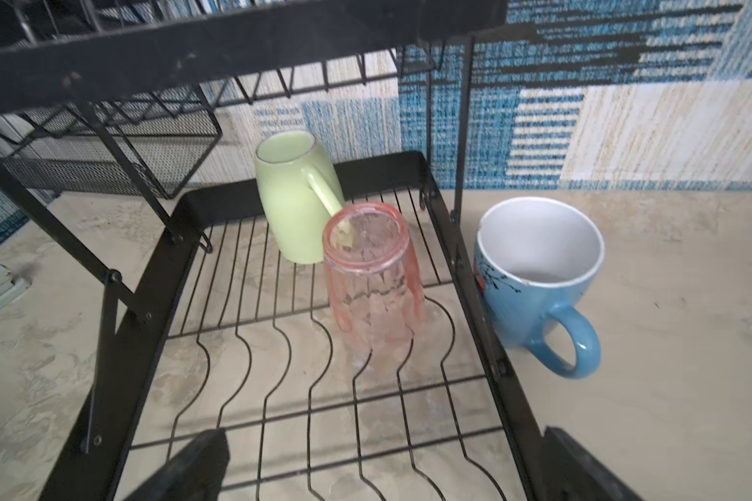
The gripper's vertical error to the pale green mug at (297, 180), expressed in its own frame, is 0.02m up.
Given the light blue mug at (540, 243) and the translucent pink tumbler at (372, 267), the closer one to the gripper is the translucent pink tumbler.
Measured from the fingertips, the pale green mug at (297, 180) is 0.24m away.
